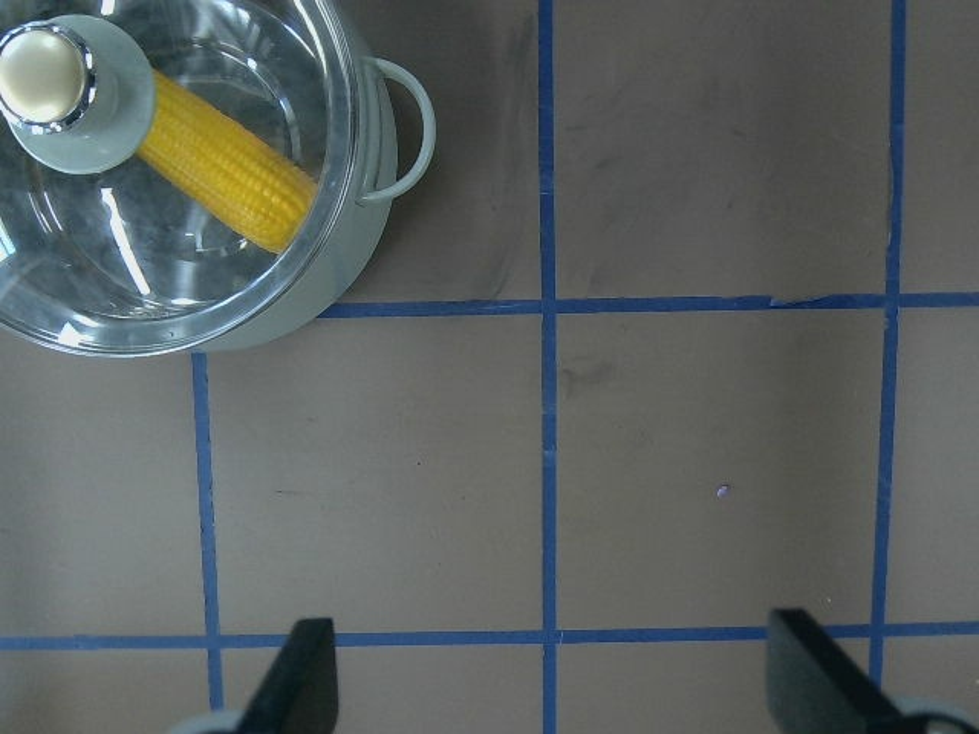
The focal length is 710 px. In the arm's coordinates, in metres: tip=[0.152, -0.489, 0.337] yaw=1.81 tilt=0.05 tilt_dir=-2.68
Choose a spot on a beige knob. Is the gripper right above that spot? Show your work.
Beige knob: pixel (42, 68)
Going straight down, the gripper lands at: (517, 428)
Offset right in the picture ~ -0.195 m
Offset up in the picture ~ 0.176 m
Picture right, in the arm's axes = (cos(yaw), sin(yaw)) = (cos(1.81), sin(1.81)) = (-0.237, 0.972)
Picture up, in the arm's axes = (-sin(yaw), cos(yaw)) = (-0.972, -0.237)
Move = offset right * picture right + offset up * picture up = -0.195 * (-0.237, 0.972) + 0.176 * (-0.972, -0.237) = (-0.125, -0.231) m
Goal = tip + move = (0.152, -0.489) + (-0.125, -0.231) = (0.027, -0.720) m
Length of the move = sqrt((-0.125)**2 + (-0.231)**2) = 0.263 m
Lined up (within 0.02 m)? 0.263 >= 0.02, so no
